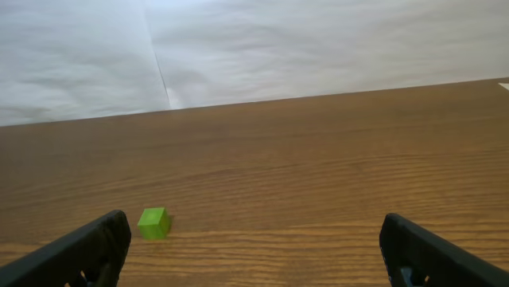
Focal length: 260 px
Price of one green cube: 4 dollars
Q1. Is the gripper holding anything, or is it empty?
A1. It is empty

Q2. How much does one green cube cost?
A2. One green cube costs 4 dollars.

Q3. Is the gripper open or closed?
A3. Open

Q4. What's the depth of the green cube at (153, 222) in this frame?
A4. 31.5 centimeters.

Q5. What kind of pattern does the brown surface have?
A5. Wood grain

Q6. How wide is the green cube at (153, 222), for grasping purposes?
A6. I'd estimate 4.0 centimeters.

